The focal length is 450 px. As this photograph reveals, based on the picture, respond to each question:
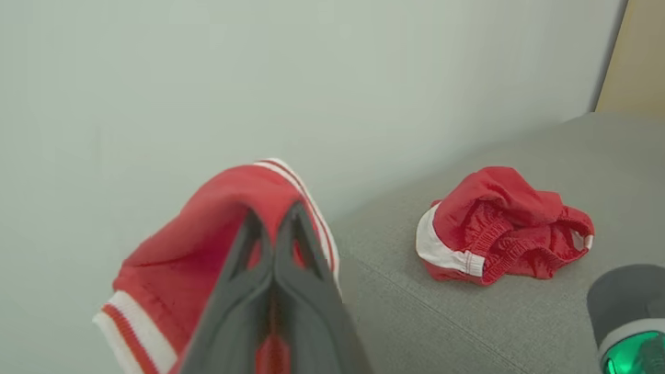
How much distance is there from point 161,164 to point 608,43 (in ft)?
4.912

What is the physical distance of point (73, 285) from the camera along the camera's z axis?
55.3 centimetres

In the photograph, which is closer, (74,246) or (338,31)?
(74,246)

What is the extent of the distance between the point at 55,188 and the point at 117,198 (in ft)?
0.258

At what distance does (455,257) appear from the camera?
53.9cm

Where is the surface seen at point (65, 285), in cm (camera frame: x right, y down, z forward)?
(-35.2, 13.1, 54.5)

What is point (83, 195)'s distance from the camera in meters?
0.525

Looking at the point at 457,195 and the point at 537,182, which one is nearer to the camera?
the point at 457,195

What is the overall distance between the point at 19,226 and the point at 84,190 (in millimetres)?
85

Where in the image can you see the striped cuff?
(138, 336)

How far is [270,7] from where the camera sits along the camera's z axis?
0.622 metres

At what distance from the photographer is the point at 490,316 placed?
20.29 inches

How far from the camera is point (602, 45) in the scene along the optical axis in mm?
1486

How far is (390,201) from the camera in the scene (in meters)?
0.731

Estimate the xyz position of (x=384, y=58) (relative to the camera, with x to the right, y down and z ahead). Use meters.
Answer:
(0.091, -0.229, 0.819)

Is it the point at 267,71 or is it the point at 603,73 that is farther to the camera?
the point at 603,73

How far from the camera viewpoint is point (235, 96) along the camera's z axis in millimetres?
633

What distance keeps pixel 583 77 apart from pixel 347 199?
1.012 meters
